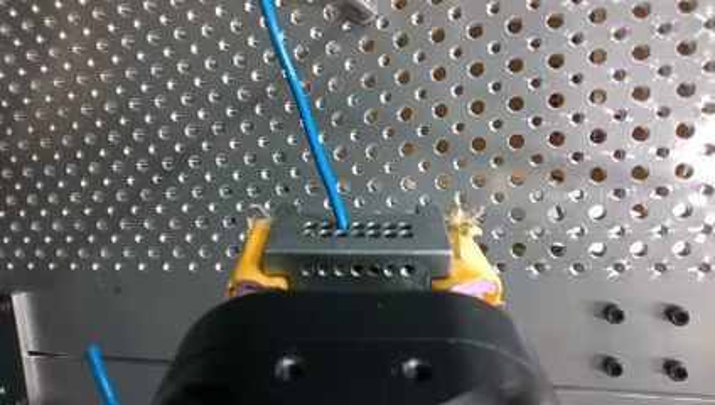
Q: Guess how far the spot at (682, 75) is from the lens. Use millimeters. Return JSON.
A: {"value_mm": 264}
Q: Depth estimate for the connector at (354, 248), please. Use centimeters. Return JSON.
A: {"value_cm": 11.4}
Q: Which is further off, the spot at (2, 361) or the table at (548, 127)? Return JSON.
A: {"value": "spot at (2, 361)"}
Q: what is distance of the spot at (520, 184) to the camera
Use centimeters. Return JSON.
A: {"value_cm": 29.6}
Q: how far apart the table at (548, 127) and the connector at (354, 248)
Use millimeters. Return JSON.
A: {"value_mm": 210}
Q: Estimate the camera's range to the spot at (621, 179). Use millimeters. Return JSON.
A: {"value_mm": 280}
